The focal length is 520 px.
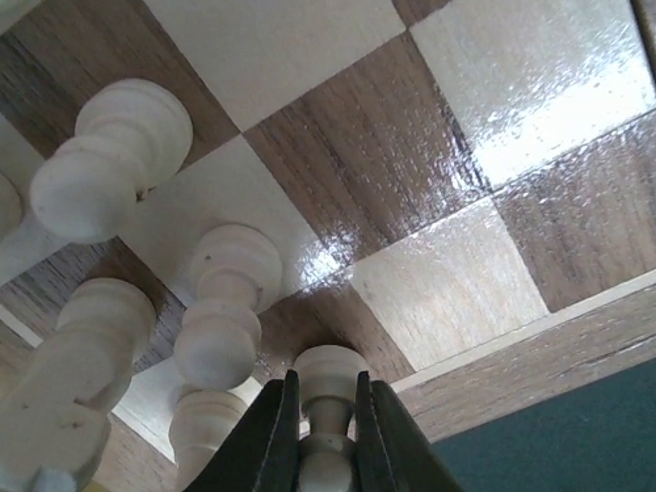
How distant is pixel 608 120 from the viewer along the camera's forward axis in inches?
3.13

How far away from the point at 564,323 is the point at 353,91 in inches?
2.47

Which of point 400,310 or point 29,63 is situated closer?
point 29,63

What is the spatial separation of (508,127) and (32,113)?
0.244 ft

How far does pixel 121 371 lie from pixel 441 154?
6.2 cm

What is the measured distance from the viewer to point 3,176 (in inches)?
3.28

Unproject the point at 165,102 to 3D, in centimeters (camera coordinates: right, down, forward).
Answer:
(-2.4, -2.1, 7.4)

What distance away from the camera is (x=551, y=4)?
7.0cm

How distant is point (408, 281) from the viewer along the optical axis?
9.6 centimetres

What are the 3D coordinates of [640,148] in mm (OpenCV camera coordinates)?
(51, -16, 82)

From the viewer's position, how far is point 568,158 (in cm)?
8.3

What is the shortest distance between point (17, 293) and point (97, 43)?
0.170 feet

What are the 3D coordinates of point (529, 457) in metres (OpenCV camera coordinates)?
(0.063, 0.067, 0.164)

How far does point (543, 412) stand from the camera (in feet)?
0.501

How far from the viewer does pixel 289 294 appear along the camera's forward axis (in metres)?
0.097

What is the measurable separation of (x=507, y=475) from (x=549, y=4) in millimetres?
148

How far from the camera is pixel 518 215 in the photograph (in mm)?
89

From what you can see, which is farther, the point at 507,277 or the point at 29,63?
the point at 507,277

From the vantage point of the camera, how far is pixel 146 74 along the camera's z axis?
0.075 m

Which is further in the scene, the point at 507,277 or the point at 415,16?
the point at 507,277
